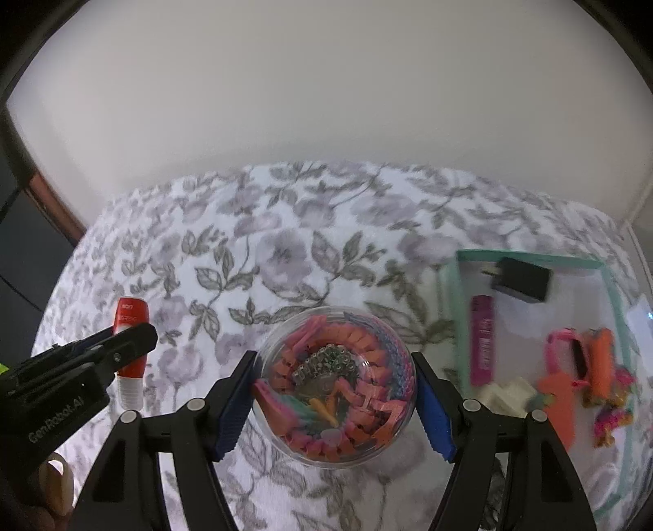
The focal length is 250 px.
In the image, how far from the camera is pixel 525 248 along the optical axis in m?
0.222

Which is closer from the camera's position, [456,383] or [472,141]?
[456,383]

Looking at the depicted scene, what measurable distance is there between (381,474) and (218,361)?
0.175 m

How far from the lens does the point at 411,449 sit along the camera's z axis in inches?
6.12

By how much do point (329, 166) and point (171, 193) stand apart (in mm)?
324

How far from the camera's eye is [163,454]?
168mm

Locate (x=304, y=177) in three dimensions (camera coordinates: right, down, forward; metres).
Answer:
(-0.039, -0.158, 0.336)

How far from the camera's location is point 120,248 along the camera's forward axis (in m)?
0.353

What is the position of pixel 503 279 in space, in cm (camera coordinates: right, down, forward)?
(14.4, -0.7, 17.4)

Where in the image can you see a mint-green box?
(531, 259)

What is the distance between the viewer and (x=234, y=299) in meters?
0.249

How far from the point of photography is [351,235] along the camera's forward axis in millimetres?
256

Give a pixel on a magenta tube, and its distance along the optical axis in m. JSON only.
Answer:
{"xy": [482, 339], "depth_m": 0.176}

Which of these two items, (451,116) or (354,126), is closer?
(451,116)

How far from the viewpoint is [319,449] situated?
0.080 m

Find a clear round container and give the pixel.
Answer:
(335,382)

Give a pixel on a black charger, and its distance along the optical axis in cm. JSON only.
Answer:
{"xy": [523, 280], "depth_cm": 16.6}

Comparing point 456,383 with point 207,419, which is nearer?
point 207,419

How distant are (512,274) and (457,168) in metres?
0.217

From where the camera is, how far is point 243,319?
0.772 feet

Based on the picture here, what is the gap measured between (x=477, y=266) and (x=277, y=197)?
10.29 inches
